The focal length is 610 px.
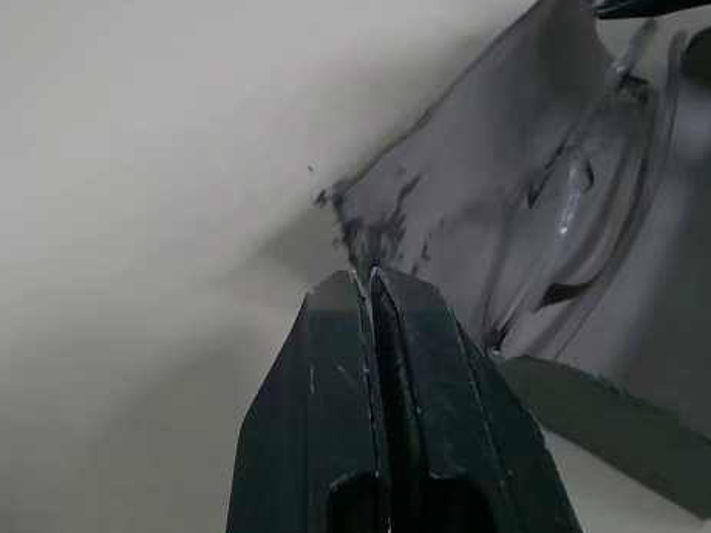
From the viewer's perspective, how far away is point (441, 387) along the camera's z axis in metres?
0.068

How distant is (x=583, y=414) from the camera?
0.137 meters

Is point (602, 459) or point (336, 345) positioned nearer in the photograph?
point (336, 345)

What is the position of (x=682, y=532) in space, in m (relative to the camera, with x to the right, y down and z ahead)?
(0.066, 0.054, 0.130)

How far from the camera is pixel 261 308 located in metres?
0.156

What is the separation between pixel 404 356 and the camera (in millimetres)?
72

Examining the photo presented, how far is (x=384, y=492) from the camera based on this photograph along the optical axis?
0.061 m

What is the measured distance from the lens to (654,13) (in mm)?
170

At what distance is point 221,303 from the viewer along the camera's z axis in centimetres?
15.7

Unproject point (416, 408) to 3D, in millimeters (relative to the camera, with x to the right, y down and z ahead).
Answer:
(6, 15, 66)

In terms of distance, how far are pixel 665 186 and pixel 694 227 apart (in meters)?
0.015

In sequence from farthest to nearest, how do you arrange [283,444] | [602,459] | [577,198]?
1. [577,198]
2. [602,459]
3. [283,444]

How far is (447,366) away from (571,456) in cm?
8.5

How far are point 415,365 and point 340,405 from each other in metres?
0.010

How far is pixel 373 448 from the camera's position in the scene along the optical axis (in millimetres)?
62

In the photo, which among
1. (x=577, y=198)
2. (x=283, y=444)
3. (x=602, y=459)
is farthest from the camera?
(x=577, y=198)

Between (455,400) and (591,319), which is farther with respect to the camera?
(591,319)

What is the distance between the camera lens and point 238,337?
0.150m

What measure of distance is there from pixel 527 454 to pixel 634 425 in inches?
2.95

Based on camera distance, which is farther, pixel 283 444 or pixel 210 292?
pixel 210 292

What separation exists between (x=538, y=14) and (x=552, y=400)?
4.17 inches

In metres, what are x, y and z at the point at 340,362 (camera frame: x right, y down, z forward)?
(-0.002, 0.011, 0.070)
